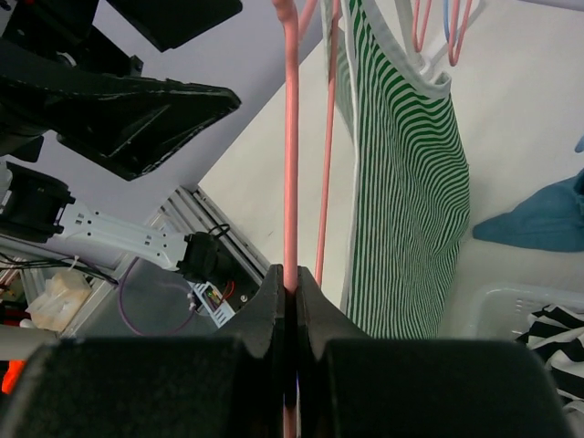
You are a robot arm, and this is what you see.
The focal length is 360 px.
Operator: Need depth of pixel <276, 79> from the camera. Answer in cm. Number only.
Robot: 93.6
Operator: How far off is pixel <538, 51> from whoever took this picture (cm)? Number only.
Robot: 62.4
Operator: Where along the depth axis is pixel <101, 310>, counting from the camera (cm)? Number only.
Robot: 90.8
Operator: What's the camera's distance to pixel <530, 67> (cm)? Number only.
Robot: 62.1
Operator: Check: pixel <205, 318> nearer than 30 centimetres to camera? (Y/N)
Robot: N
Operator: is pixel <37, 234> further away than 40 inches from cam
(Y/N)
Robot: N
